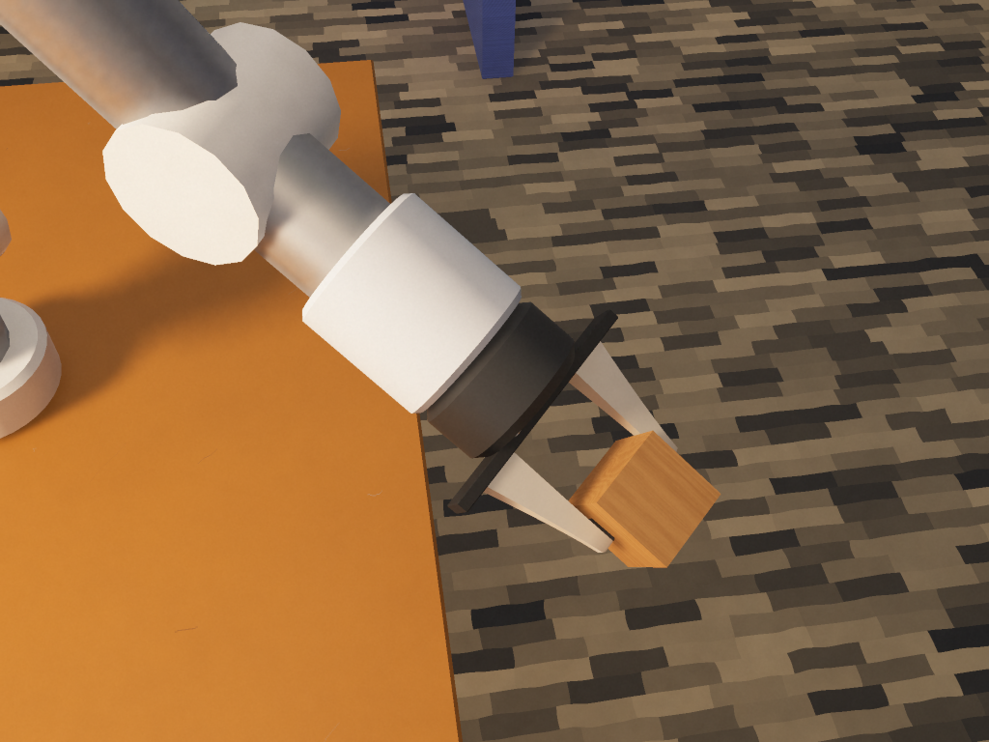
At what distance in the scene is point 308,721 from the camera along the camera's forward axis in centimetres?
48.5

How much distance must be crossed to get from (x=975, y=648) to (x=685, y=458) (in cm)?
45.7

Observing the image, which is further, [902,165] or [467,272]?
[902,165]

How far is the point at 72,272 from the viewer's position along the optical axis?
674 millimetres

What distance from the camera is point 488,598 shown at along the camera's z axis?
4.524ft

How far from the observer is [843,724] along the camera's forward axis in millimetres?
1276

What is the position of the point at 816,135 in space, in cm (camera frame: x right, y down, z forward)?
(64.0, -46.8, 204.1)

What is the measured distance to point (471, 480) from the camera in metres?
0.438

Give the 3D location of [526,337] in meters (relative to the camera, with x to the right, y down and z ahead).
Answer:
(0.013, -0.014, 0.424)

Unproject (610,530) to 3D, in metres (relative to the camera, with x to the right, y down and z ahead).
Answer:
(0.051, 0.070, 0.450)

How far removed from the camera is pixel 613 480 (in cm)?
43.6

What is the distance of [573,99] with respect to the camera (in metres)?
2.108

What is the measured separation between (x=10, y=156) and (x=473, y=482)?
1.680 ft

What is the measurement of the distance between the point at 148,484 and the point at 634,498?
28.4 cm

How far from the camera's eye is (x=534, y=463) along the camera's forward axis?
1.522 metres

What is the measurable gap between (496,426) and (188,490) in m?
0.227

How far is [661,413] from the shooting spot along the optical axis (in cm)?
158.6

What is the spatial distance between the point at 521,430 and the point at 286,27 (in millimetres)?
2042

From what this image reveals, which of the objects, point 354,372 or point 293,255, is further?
point 354,372

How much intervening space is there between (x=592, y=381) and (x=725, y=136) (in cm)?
169.7

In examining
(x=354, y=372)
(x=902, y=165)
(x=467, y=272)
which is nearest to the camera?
(x=467, y=272)

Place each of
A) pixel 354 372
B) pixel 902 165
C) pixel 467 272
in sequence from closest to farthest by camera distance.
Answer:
pixel 467 272, pixel 354 372, pixel 902 165
